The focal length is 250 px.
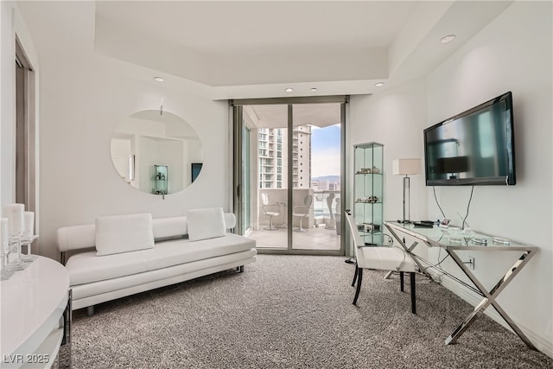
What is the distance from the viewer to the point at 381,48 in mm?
3309

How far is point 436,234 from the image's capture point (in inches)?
87.7

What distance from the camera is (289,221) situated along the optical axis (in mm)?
4336

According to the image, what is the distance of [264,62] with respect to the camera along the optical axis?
3500 mm

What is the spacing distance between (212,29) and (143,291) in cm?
295

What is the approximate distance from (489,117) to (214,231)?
318 cm

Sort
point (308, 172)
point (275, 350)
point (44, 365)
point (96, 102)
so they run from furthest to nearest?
point (308, 172) > point (96, 102) > point (275, 350) > point (44, 365)

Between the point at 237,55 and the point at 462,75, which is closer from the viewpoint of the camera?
the point at 462,75

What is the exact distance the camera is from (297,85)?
3.57 meters

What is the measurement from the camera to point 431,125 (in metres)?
3.20

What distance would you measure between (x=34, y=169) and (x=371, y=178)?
4228 millimetres

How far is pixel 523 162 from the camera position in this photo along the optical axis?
1.93 metres

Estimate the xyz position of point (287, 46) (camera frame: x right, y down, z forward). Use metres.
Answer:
(0.14, -1.79, 3.28)

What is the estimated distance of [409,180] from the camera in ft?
11.4

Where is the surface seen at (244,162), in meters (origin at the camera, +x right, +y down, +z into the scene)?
(-0.58, -0.38, 4.50)

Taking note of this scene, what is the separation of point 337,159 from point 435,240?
96.6 inches

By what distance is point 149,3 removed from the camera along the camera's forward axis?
8.05 feet

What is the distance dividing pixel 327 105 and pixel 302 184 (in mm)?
1409

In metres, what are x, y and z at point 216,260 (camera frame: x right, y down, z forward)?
(-0.73, 0.92, 3.05)

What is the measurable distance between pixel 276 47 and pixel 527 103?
104 inches

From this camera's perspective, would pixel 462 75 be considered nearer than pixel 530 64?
No

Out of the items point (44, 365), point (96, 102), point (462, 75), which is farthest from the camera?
point (96, 102)

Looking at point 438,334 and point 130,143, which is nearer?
point 438,334
